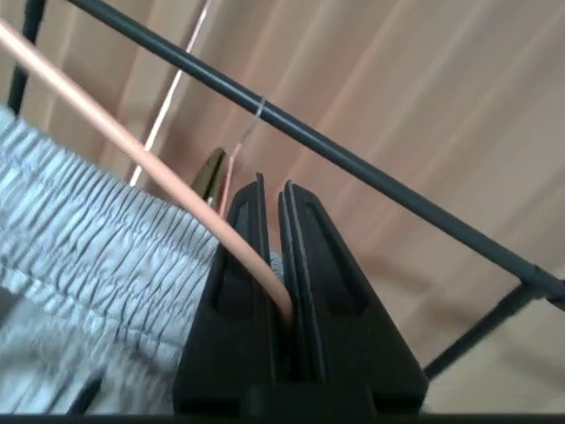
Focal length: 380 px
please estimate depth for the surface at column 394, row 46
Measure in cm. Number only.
57.6

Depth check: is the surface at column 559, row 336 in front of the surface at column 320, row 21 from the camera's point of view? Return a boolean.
False

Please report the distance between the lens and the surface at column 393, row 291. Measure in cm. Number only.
77.1

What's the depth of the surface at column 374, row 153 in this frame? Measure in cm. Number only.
65.1

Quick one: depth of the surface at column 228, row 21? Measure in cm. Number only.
60.2

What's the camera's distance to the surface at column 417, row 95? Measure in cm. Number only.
59.8

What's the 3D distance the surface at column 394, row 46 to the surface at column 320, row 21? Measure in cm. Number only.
11.5

